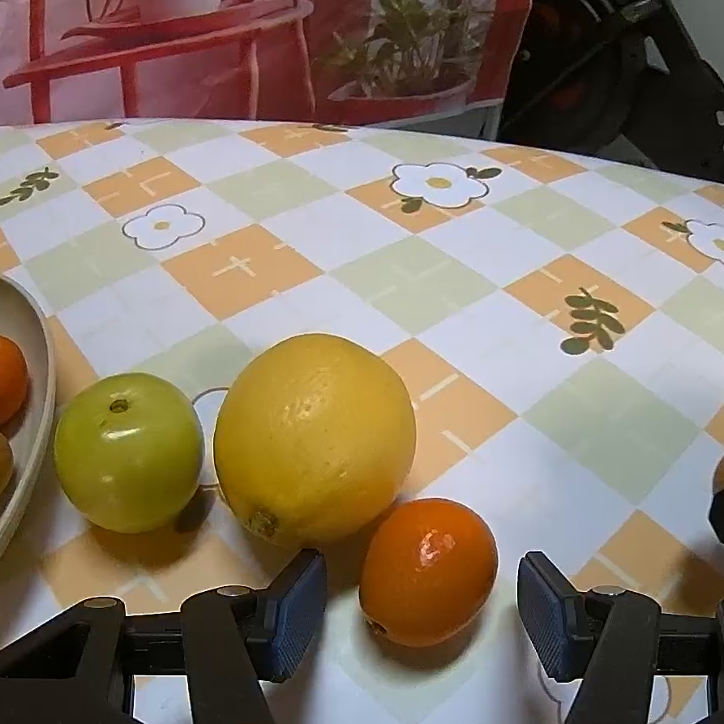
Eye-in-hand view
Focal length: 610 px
To widen the gap between the green apple and the small orange mandarin @ (428, 571) by nudging only the small orange mandarin @ (428, 571), which side of the small orange mandarin @ (428, 571) do you touch, right or left, in the camera's view? Answer: left
Want the green apple farther from the image centre? Push it from which side, left or right? Answer: right
